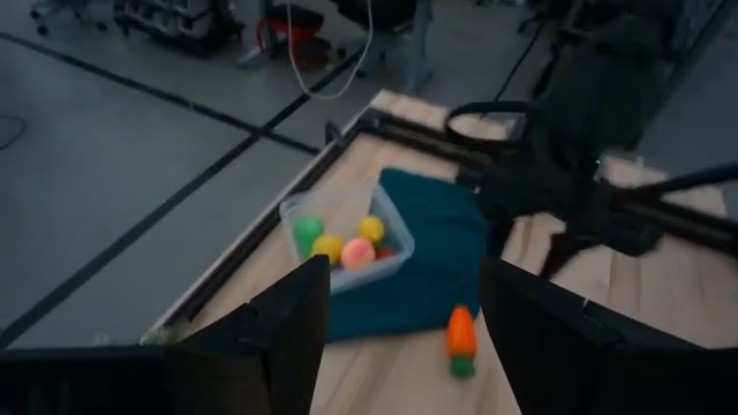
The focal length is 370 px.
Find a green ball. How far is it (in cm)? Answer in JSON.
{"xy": [308, 229], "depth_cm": 58.8}
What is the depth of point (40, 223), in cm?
183.7
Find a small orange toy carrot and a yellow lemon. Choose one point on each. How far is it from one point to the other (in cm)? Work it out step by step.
Small orange toy carrot: at (459, 330), depth ~ 49.2 cm
Yellow lemon: at (329, 242), depth ~ 57.2 cm
Offset in the image plane ~ 21.1 cm
Depth offset = 57.2 - 49.2 = 8.0 cm
Straight-line distance = sqrt(offset in the image plane**2 + depth offset**2) = sqrt(21.1**2 + 8.0**2) = 22.6 cm
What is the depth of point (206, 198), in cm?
199.9
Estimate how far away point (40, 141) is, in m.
2.272
